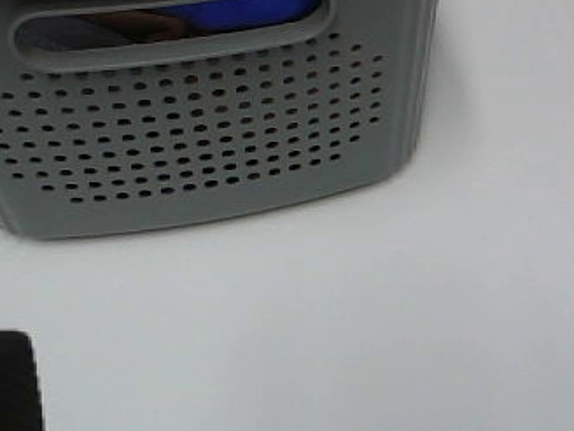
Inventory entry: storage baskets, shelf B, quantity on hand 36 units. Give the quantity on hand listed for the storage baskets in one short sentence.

The quantity on hand is 36 units.

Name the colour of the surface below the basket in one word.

White

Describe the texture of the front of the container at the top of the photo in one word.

Perforated

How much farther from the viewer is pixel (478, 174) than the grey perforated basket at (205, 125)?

Roughly 0.073 m.

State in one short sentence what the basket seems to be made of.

The basket seems to be made of plastic.

